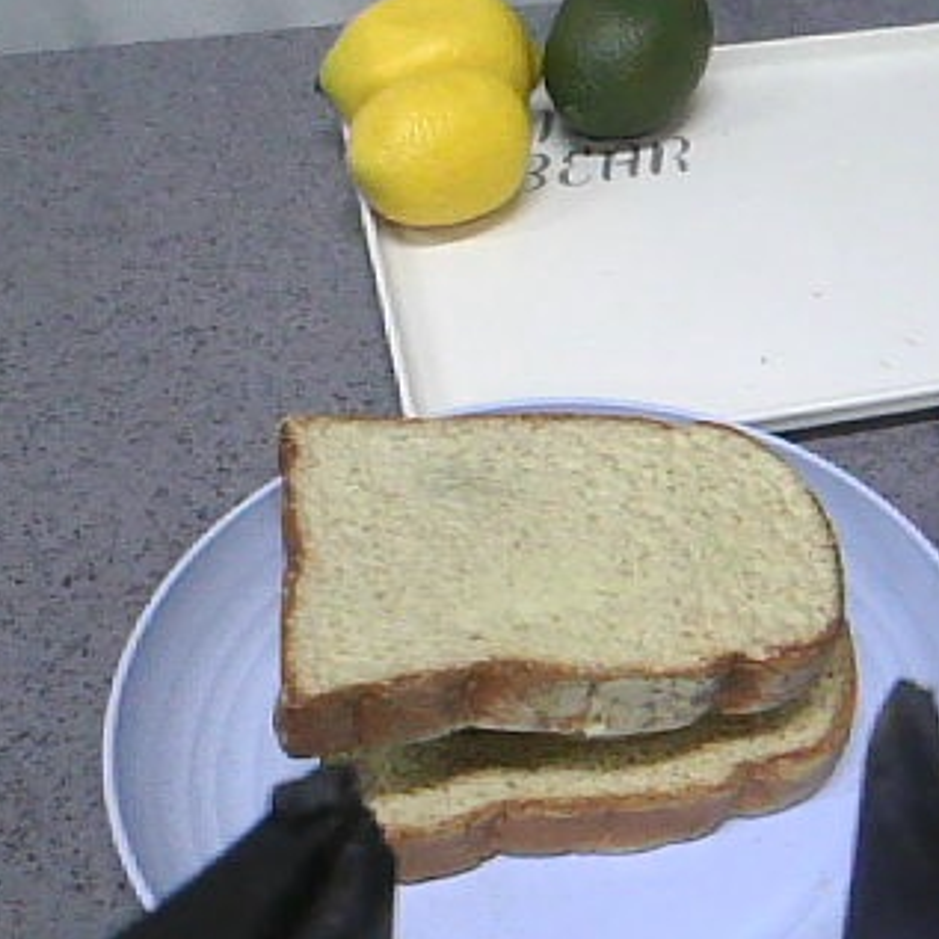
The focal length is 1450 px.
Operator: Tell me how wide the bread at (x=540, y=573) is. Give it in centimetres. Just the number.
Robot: 13.6
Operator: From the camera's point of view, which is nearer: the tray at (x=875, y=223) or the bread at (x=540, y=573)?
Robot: bread
